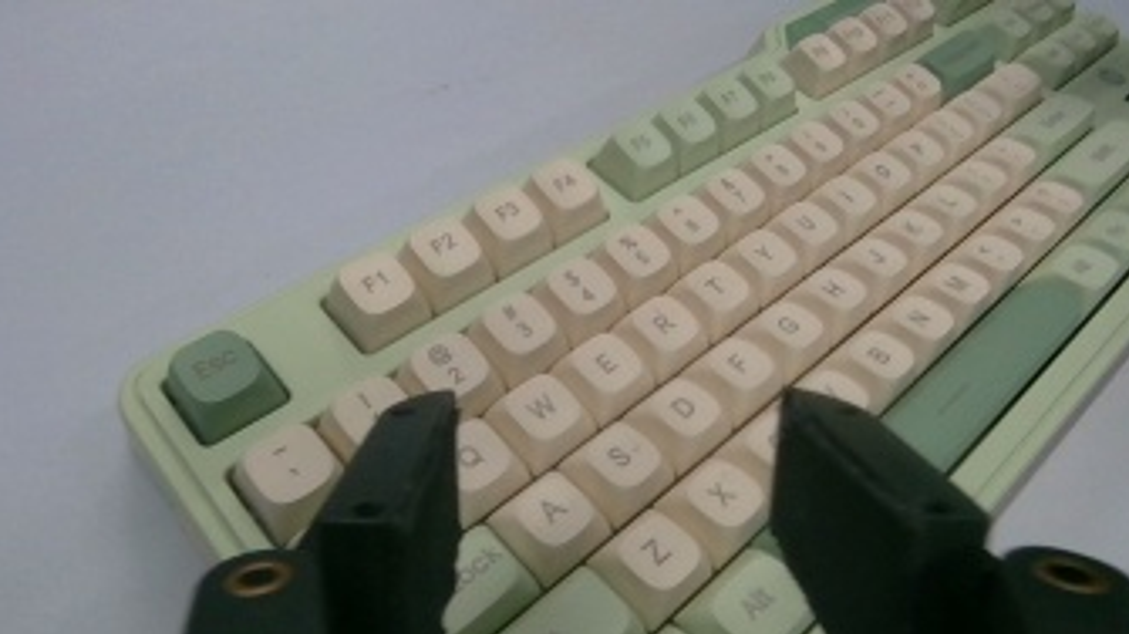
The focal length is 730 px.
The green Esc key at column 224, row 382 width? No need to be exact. 0.02 meters
